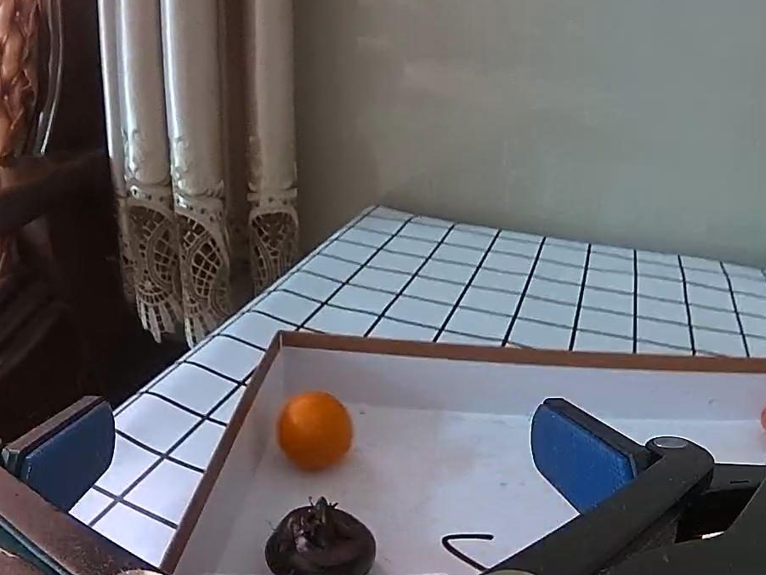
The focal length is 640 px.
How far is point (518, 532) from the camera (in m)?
0.265
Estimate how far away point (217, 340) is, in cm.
43.4
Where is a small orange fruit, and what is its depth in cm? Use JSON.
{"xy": [314, 424], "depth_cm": 30.0}
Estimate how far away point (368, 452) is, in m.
0.324
